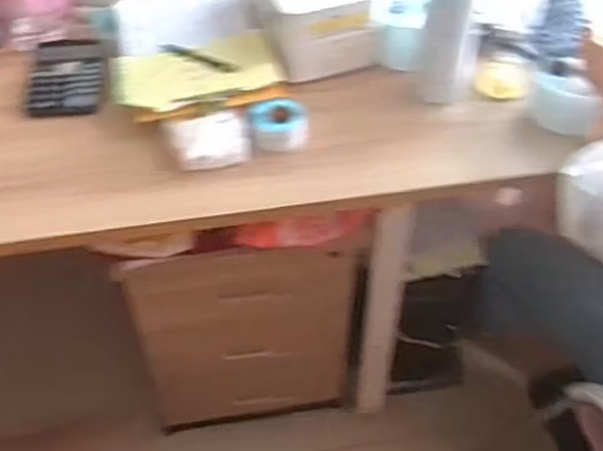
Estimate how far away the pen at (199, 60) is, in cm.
106.9
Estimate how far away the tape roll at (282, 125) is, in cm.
100.3
